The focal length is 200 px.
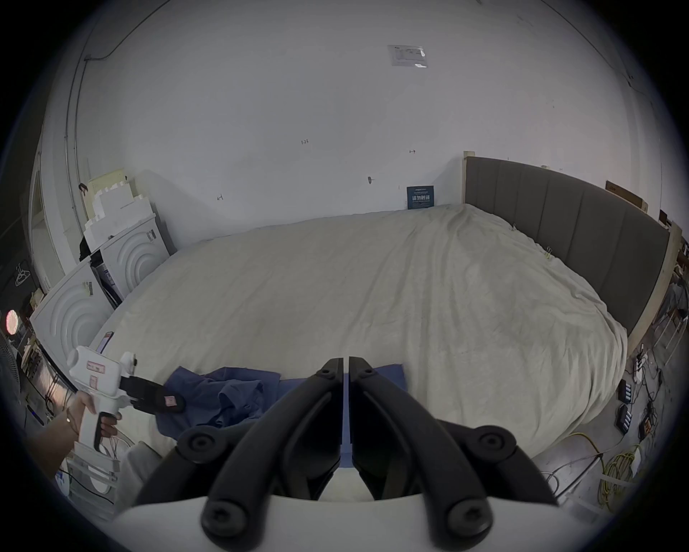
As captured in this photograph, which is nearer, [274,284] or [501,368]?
[501,368]

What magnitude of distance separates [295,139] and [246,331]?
1054mm

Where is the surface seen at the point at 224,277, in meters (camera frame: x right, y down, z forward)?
(-0.447, 0.006, 0.679)

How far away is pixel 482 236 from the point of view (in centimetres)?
63.0

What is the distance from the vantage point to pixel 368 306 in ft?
1.506

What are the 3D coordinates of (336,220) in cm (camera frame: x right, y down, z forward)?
(-4.1, -28.9, 103.4)

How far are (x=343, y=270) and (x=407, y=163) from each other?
867mm

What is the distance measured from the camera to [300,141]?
0.978 metres

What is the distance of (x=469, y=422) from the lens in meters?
0.212

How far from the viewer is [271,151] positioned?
1.004 m

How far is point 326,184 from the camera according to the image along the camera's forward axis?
1.118m

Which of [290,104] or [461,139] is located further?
[461,139]

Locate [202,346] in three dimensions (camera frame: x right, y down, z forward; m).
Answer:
(-0.348, 0.172, 0.404)

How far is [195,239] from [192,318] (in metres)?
1.123

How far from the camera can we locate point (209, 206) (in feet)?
3.804

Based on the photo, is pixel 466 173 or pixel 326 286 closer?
pixel 326 286

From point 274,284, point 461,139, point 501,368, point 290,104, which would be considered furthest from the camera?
point 461,139

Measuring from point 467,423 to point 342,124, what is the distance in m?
1.294

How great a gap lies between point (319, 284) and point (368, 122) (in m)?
0.972

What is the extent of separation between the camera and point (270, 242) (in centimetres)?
91.0

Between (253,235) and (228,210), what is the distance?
0.373 metres

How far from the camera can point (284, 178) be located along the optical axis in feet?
3.584

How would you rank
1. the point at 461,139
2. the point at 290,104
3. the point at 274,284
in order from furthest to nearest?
the point at 461,139
the point at 290,104
the point at 274,284
